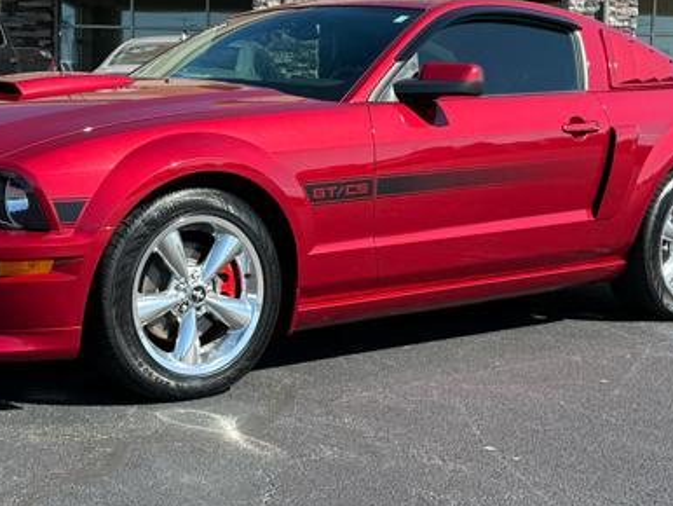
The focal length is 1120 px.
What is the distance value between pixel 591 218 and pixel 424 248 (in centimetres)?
102

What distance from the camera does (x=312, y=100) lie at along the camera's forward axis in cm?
436

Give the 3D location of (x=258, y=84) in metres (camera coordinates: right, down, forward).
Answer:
(-0.32, -0.70, 4.62)

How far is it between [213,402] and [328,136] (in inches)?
41.9

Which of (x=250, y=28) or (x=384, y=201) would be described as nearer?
(x=384, y=201)

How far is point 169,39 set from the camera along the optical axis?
11.2 meters

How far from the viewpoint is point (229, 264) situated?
13.2 feet

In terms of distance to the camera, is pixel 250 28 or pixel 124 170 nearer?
pixel 124 170

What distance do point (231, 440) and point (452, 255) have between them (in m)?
1.40

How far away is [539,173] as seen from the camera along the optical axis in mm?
4860

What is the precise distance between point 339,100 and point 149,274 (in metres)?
1.04

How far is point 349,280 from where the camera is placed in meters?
4.32

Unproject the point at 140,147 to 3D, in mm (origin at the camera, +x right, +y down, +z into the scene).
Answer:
(-660, -354, 3744)

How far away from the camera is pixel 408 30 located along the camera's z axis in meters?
4.65

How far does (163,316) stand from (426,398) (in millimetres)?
1012

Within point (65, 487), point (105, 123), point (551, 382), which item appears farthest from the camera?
point (551, 382)

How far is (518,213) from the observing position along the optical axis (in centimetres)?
483

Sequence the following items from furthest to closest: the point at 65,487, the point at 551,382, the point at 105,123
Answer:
the point at 551,382 > the point at 105,123 > the point at 65,487

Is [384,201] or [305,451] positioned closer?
[305,451]

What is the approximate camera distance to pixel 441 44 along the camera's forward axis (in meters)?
4.80

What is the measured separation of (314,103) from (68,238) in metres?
1.18

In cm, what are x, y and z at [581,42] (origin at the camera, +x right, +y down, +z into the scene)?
(115, -99, 532)

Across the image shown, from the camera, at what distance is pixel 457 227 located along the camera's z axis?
4.62m
